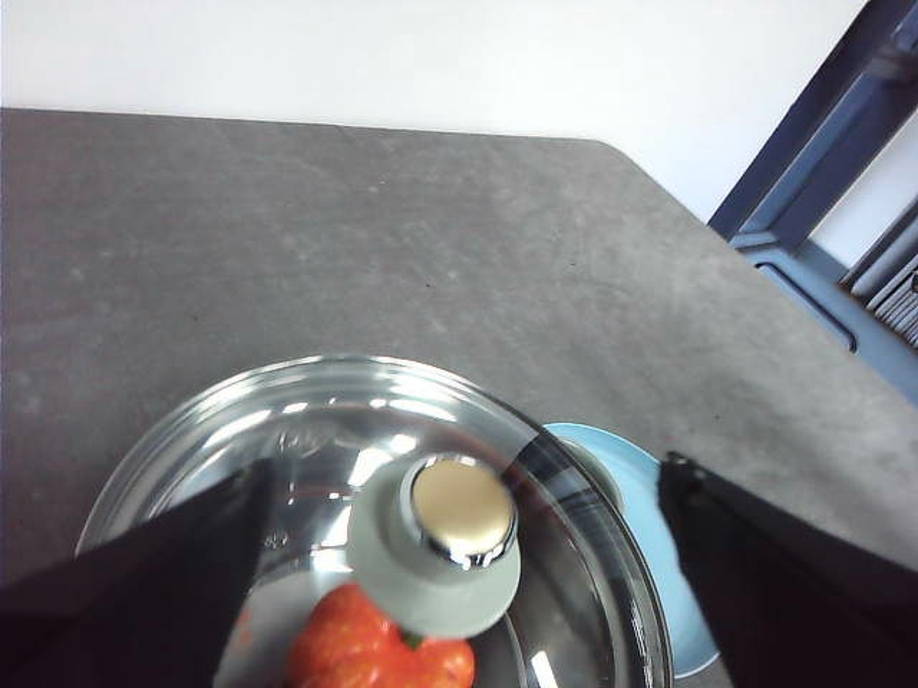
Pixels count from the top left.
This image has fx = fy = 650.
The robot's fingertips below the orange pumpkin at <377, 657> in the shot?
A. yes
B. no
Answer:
B
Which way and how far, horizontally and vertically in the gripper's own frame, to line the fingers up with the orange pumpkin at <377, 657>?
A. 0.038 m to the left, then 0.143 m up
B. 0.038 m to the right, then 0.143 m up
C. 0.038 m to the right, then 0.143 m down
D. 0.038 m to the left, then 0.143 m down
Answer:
D
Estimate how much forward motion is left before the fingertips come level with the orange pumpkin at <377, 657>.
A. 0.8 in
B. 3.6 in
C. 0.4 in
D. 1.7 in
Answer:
B
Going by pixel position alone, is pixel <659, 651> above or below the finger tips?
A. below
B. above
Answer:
A
